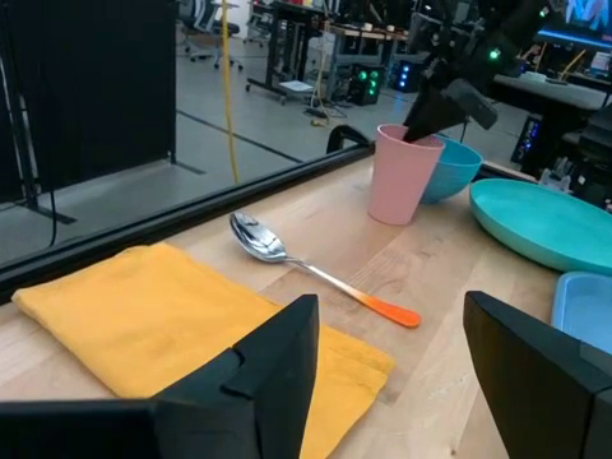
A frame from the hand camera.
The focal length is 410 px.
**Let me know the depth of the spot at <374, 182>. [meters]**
0.495m

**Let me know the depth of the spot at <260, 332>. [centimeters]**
8.3cm

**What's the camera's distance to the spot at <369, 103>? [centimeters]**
417.8cm

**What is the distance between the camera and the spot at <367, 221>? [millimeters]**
505mm

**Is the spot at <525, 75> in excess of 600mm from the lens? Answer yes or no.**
Yes

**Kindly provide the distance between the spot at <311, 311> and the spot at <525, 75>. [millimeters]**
1357mm

